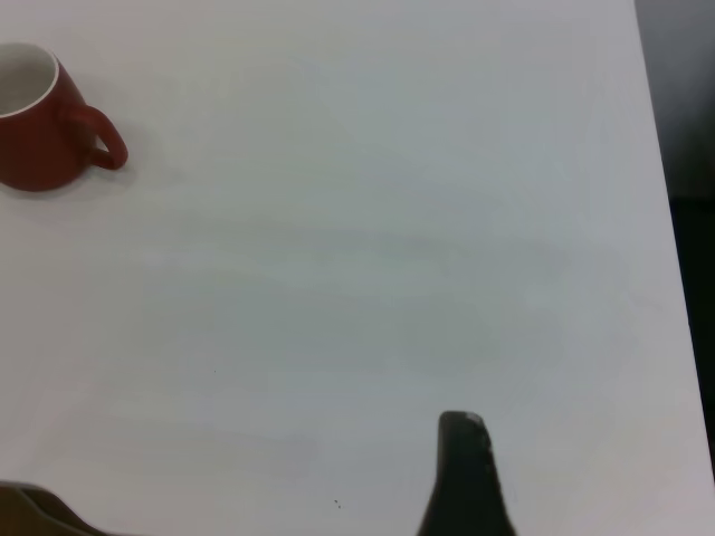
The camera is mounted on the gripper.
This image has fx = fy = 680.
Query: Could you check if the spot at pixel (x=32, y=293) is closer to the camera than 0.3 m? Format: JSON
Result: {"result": false}
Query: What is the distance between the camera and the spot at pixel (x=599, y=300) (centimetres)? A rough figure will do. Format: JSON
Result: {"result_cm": 51}
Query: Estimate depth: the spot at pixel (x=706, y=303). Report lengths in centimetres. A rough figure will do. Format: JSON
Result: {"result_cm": 78}
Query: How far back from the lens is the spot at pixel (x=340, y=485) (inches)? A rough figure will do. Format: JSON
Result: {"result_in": 18}
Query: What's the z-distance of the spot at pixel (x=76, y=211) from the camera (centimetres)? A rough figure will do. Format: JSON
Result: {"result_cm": 55}
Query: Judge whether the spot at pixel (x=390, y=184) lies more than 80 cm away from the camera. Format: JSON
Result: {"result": false}
